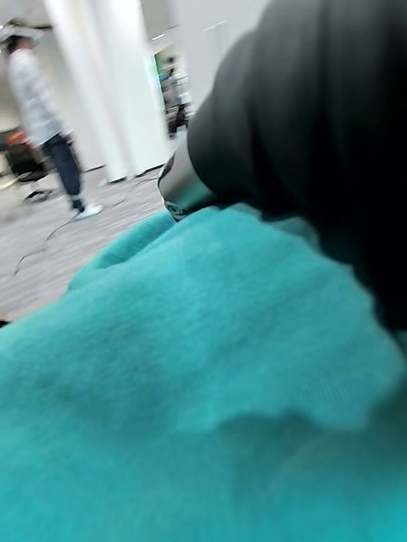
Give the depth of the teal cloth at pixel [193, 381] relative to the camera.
I'd say 7.4 cm.

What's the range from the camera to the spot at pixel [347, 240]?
The camera is 6.6 cm from the spot at pixel [347, 240].

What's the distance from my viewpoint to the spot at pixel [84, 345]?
It's about 6.3 cm away.

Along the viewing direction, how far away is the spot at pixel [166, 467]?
I'd say 6.9 cm.

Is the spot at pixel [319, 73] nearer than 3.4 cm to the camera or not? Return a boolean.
False

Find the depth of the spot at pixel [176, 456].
Approximately 7.0 cm.

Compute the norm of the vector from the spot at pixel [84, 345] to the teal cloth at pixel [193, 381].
Approximately 3.2 cm.

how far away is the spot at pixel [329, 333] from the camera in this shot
It's 7.3 cm away.

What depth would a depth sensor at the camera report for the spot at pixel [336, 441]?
That's 6.2 cm.

